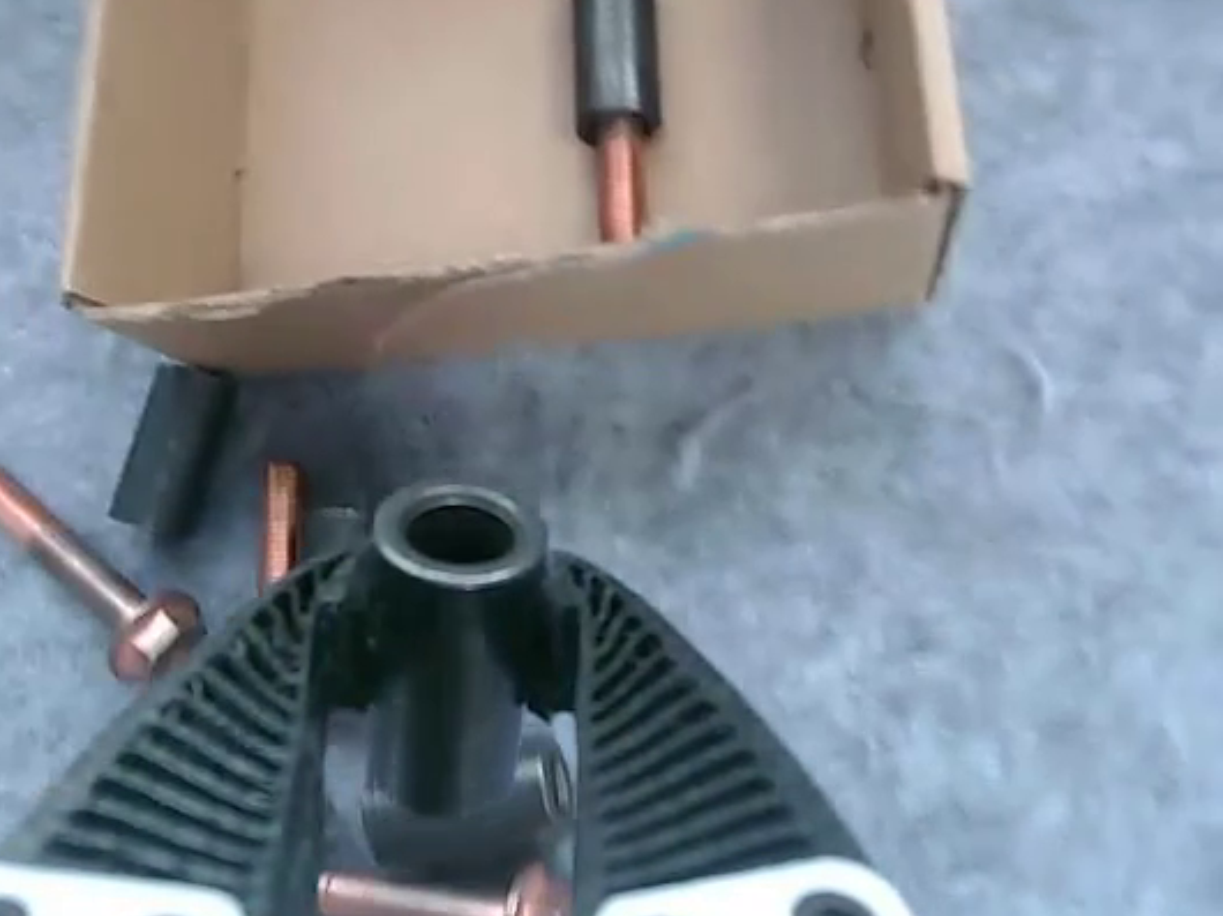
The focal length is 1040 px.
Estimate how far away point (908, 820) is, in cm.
17.2
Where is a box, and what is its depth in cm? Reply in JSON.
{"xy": [508, 298], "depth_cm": 18.3}
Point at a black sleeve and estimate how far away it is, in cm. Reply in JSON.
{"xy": [446, 654], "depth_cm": 10.3}
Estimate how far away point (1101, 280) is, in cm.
18.6
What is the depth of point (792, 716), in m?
0.181
